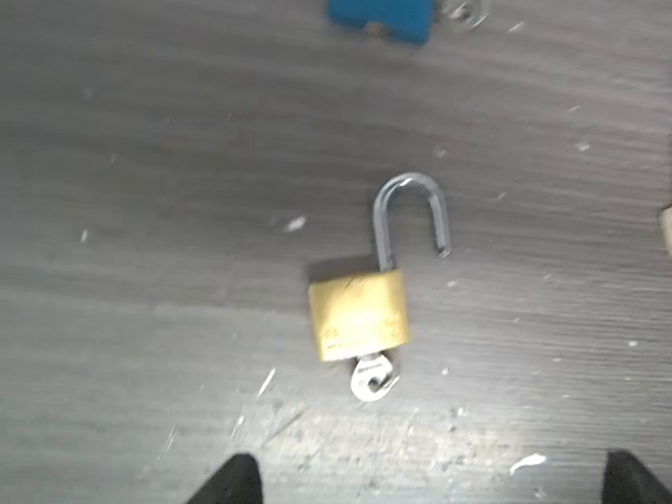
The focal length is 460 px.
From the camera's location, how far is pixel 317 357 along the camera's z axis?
0.616 feet

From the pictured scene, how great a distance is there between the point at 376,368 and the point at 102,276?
0.10m

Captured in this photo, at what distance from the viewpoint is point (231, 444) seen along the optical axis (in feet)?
0.63

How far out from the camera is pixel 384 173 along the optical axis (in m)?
0.18

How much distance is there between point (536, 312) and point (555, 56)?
10.0 cm

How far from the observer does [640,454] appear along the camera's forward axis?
189 mm

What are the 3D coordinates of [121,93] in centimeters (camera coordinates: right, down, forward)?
(-7.4, -5.4, 17.9)

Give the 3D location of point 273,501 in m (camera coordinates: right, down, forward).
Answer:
(-0.022, 0.090, 0.194)

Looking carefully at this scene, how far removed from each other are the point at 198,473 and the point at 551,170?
177 millimetres

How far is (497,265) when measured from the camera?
182 mm

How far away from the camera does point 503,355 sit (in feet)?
0.61

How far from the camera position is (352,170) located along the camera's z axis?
0.18 meters

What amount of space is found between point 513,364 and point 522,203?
0.208 ft

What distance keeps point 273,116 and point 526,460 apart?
0.17 metres

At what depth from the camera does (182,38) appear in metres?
0.18

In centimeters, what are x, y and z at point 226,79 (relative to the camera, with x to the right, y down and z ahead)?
(-3.8, -6.0, 17.7)

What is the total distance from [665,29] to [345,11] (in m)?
0.14

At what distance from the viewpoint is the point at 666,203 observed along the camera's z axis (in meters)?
0.18
